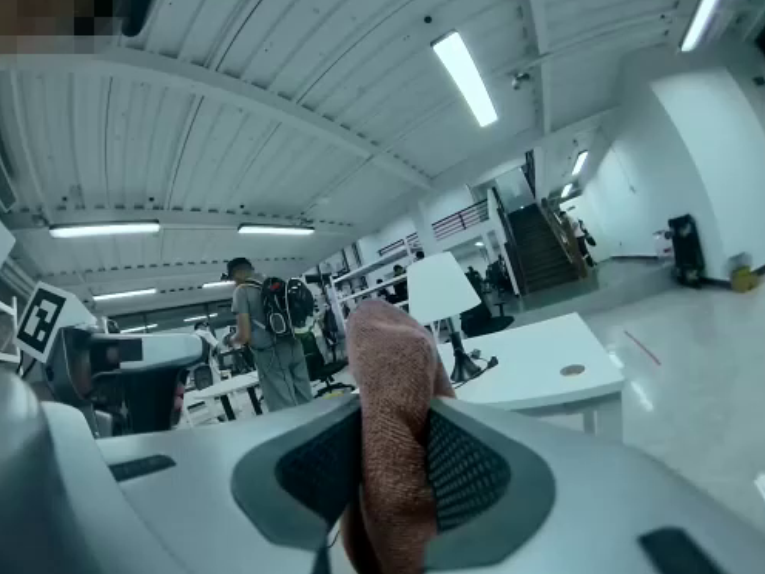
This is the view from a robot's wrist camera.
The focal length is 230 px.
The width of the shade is 17.1 cm.
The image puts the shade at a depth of 62.6 cm.
